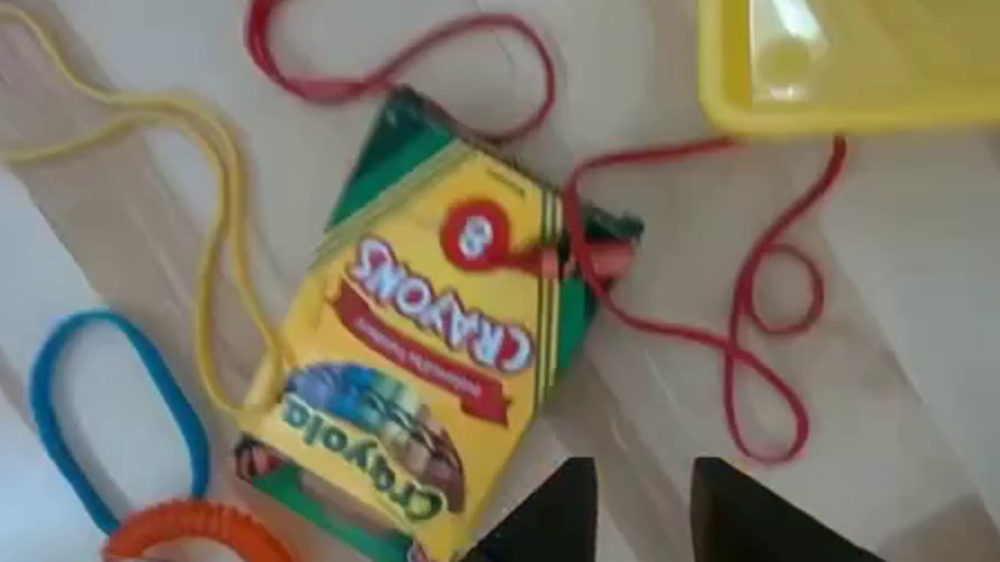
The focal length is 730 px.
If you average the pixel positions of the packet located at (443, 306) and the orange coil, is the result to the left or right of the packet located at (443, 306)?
Left

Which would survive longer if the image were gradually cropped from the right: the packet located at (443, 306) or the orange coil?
The orange coil

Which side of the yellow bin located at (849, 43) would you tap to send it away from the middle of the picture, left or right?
Left

